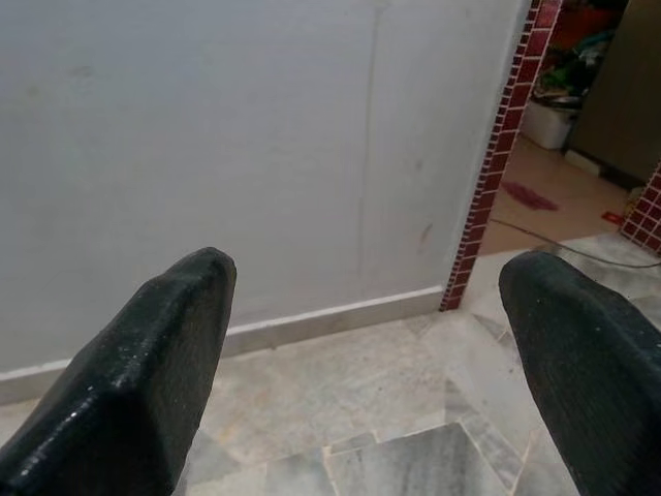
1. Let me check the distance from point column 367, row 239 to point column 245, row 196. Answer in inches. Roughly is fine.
12 inches.
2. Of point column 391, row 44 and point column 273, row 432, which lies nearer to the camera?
Point column 391, row 44.
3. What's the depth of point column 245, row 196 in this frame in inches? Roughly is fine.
32 inches.
